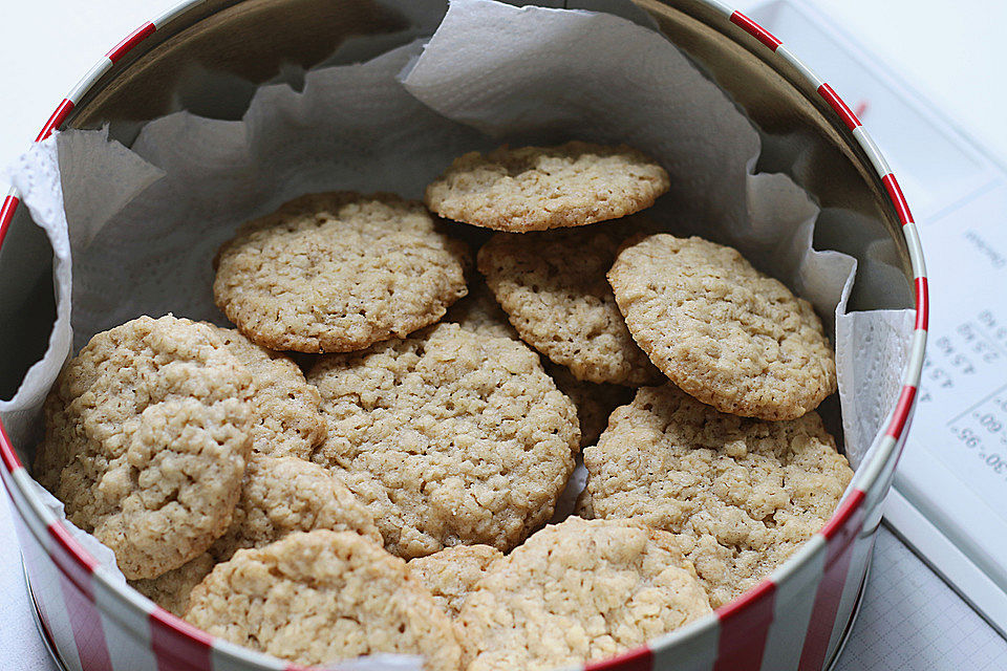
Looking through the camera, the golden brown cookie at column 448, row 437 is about 39.7 cm away.
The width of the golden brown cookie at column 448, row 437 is 6.7 cm.
